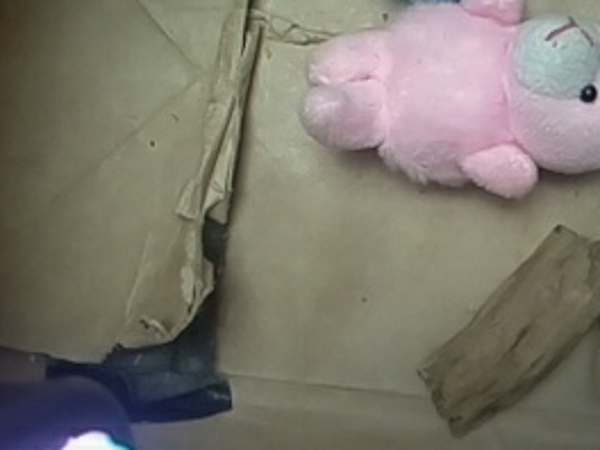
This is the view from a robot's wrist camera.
For this image, determine the depth of the pink bunny at [503, 98]. Report lengths in centimetres. No need to be exact. Return JSON.
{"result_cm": 16}
Along the viewing direction, how far away is the surface at [321, 321], in centimetres? No need to be exact. Return JSON.
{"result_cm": 20}
Depth to the surface at [446, 260], please. Report lengths in centimetres. No need to be exact. Return JSON.
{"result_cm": 19}
What distance is there between the pink bunny at [503, 98] and the surface at [78, 117], in centimetres? No need to be exact. Return JSON.
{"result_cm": 11}
i need the depth for the wood chip at [521, 328]
Report lengths in centimetres. No need to be exact. Return JSON.
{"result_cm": 18}
How far is the surface at [198, 437] from me, looking through this camera, in centimetres? No need to be exact. Return JSON.
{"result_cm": 20}
